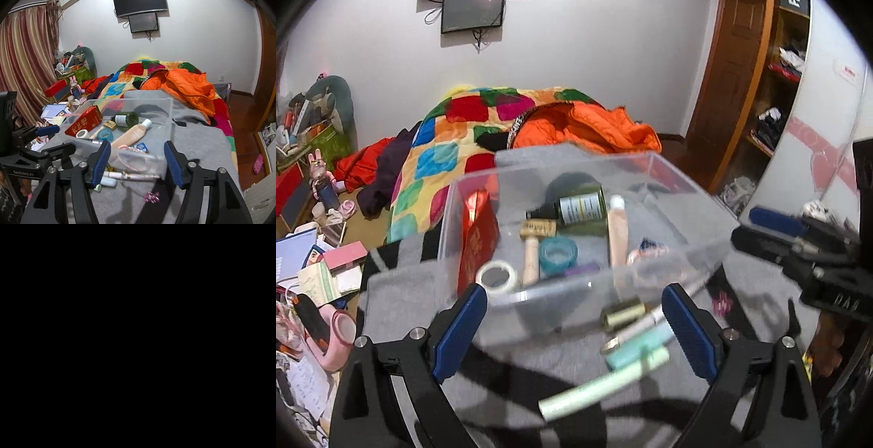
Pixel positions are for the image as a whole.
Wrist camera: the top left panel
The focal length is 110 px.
1. Camera-to-red box at pixel 84,122 range, in inches?
11.5
2. Camera-to-point 202,32 range, in inches?
42.1
3. Camera-to-point 179,104 range, in inches?
17.0
4. Camera-to-point 154,160 range, in inches?
5.3
5. Camera-to-point 92,101 range, in inches?
12.9
6. Camera-to-point 181,165 range, in inches?
2.8
